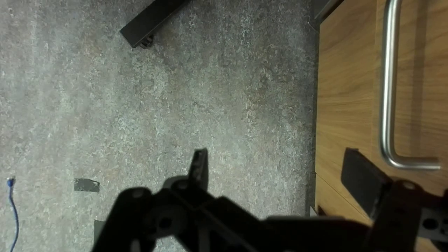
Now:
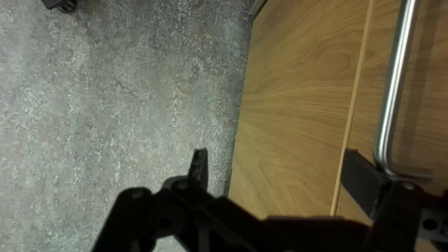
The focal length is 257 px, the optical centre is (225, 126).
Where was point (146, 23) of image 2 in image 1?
[214, 45]
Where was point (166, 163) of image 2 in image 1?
[246, 172]
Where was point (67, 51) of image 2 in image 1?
[149, 81]
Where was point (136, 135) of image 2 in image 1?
[216, 149]
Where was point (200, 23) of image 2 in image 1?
[264, 36]
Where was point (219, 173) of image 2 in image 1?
[299, 177]
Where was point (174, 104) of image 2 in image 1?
[248, 115]
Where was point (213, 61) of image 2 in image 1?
[280, 69]
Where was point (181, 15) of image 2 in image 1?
[245, 31]
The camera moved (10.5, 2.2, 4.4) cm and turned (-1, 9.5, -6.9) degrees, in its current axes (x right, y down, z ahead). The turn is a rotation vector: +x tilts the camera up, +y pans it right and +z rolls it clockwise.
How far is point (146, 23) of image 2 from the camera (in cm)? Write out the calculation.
In image 1: (214, 45)
Lens distortion: small
Corrected for the turn = (214, 45) rotated by (1, -9.5, 6.9) degrees = (181, 35)
Parallax in x = 181 - 146 = 35 px
Pixels from centre = 181 - 225 = -44 px
Depth = (focal length × move right - pixels from centre × move ahead) / parallax = (257 × 10.5 - (-44) × 4.4) / 35 = (2698.5 - (-193.6)) / 35 = 2892.1 / 35 = 82.6 cm
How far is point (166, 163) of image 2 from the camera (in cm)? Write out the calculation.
In image 1: (246, 172)
Lens distortion: small
Corrected for the turn = (246, 172) rotated by (1, -9.5, 6.9) degrees = (198, 167)
Parallax in x = 198 - 166 = 32 px
Pixels from centre = 198 - 225 = -27 px
Depth = (focal length × move right - pixels from centre × move ahead) / parallax = (257 × 10.5 - (-27) × 4.4) / 32 = (2698.5 - (-118.8)) / 32 = 2817.3 / 32 = 88.0 cm
